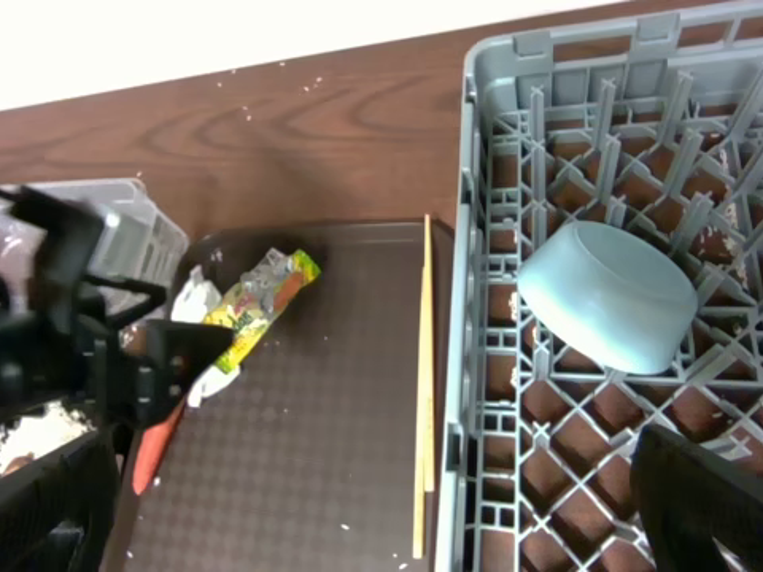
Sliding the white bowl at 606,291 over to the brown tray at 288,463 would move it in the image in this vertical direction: down.
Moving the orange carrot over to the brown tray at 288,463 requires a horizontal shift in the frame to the right.
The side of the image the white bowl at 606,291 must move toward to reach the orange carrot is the left.
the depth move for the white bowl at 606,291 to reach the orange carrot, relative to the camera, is farther
